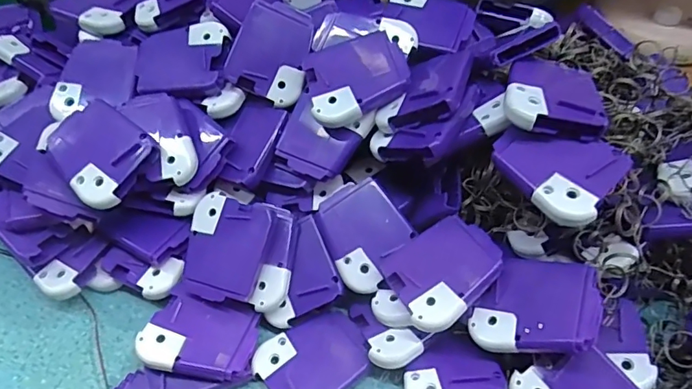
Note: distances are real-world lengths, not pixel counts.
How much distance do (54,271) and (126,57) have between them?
0.15m

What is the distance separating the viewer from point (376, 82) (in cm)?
29.6

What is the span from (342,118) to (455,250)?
10.1cm

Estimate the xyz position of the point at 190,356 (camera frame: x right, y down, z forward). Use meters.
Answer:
(-0.087, 0.091, 0.279)

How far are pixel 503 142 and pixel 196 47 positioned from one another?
20.8cm

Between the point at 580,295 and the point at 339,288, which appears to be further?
the point at 339,288

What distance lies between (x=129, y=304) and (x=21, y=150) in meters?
0.12

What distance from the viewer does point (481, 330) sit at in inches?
10.48

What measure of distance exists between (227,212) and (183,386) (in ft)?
0.33

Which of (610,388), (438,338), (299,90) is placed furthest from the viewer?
(299,90)

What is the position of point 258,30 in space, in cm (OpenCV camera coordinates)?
(-5.7, -10.6, 32.3)

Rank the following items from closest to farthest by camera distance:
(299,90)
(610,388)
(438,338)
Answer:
(610,388) < (438,338) < (299,90)

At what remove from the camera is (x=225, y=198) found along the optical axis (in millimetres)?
308

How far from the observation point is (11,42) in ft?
1.27

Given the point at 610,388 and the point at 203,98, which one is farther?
the point at 203,98

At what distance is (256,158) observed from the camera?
317mm

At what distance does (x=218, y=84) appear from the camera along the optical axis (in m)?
0.33

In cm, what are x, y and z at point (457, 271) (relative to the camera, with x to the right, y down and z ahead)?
(6.2, 4.3, 27.5)

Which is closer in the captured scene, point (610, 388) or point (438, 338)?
point (610, 388)

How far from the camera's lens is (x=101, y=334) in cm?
31.0

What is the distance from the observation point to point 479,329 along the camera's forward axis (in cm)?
26.7

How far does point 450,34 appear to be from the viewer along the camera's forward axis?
0.33m

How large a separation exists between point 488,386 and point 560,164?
0.12 meters
